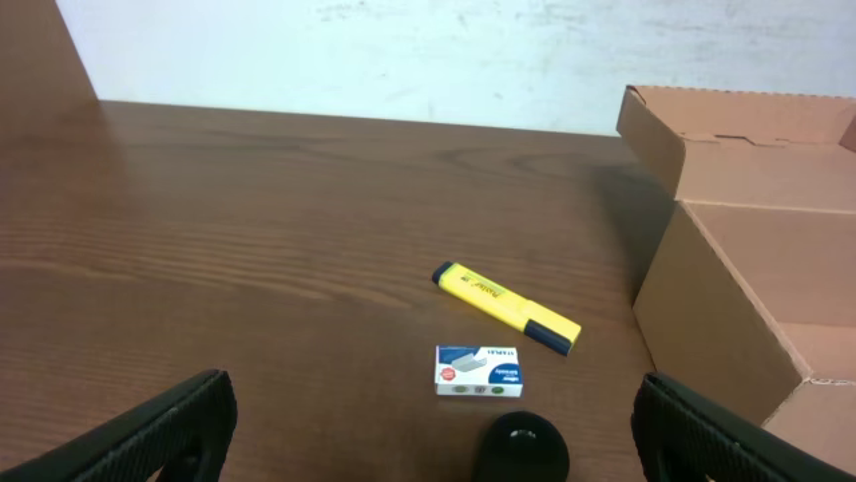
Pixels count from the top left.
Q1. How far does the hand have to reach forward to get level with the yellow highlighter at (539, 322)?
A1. 17.7 cm.

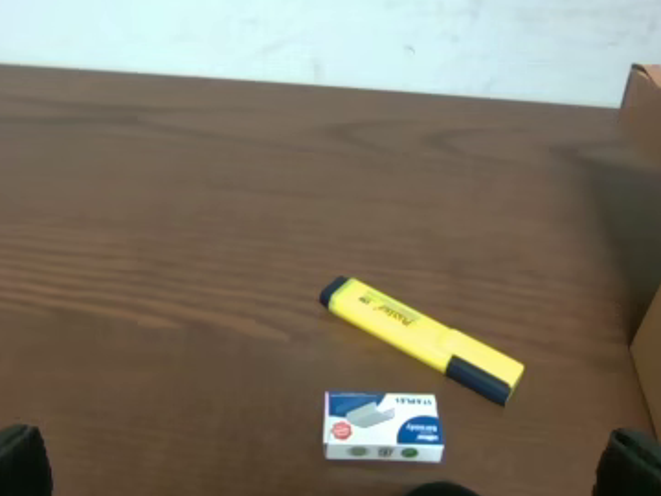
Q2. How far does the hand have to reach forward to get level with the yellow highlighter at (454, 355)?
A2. 18.0 cm.

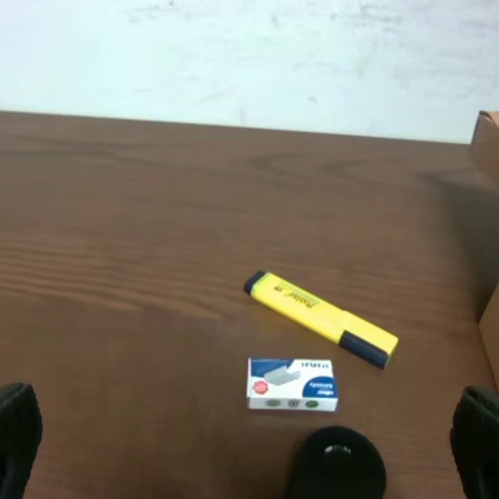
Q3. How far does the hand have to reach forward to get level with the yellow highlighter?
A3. 18.0 cm.

